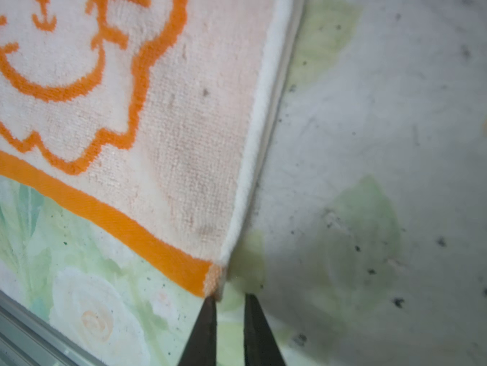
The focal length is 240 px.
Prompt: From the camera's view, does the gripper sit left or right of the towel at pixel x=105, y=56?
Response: right

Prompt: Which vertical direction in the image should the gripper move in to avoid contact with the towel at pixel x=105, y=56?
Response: down

